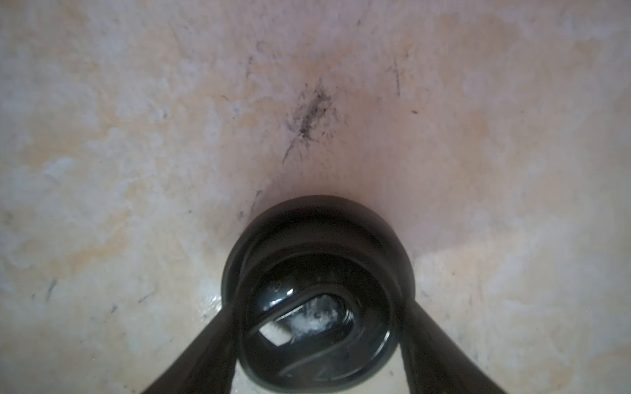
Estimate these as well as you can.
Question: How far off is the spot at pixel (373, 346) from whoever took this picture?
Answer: 0.093 metres.

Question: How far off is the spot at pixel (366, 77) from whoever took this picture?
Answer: 0.096 metres.

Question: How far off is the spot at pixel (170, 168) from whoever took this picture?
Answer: 0.108 metres.

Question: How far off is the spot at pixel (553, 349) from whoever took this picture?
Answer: 0.127 metres.

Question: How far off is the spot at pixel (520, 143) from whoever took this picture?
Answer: 0.100 metres.

